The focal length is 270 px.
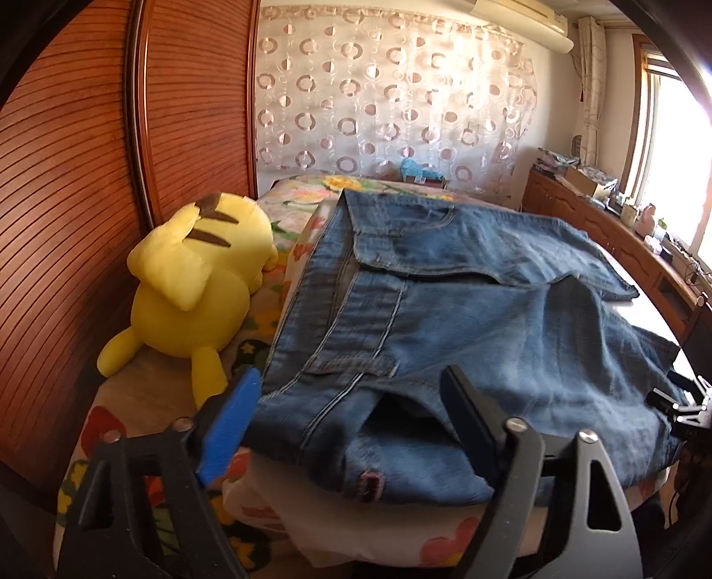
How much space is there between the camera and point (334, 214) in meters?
0.36

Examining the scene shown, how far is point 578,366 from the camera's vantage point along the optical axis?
16.6 centimetres

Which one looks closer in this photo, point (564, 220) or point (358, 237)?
point (358, 237)

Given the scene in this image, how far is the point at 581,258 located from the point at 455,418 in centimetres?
48.0

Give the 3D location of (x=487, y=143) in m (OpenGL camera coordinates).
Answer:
(1.033, 1.166, -1.637)

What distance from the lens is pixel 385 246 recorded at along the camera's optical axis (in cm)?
28.6

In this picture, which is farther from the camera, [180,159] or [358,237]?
[180,159]

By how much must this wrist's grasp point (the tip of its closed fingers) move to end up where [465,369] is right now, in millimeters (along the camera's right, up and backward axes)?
(66, -5, -12)

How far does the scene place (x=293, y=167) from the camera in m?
1.91

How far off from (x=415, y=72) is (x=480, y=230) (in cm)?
183.4

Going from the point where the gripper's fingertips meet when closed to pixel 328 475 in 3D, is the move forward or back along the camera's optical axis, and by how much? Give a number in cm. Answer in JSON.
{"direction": "back", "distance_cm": 2.2}

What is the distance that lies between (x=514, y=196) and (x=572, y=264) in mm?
1995

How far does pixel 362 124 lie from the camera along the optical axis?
1.68 metres

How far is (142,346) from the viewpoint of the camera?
15.78 inches

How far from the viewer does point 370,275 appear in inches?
8.70

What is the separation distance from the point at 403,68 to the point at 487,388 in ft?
6.86

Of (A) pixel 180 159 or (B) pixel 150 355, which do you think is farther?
(A) pixel 180 159

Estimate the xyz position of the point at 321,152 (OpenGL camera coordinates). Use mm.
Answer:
(-202, 1089, -1830)

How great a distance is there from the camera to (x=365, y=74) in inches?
56.50

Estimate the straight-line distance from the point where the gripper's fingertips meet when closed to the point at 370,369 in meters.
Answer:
0.02

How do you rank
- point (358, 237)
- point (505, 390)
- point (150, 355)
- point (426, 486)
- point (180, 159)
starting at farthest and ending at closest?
point (180, 159), point (150, 355), point (358, 237), point (505, 390), point (426, 486)

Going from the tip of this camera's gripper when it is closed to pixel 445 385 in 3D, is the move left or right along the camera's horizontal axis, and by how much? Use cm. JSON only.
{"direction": "right", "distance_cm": 3.9}

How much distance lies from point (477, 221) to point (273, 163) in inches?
76.76

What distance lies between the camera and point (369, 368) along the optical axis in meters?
0.15

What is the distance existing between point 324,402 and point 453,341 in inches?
3.53

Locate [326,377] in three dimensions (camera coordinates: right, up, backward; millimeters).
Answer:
(-12, -44, -152)

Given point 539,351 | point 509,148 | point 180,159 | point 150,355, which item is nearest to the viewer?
point 539,351
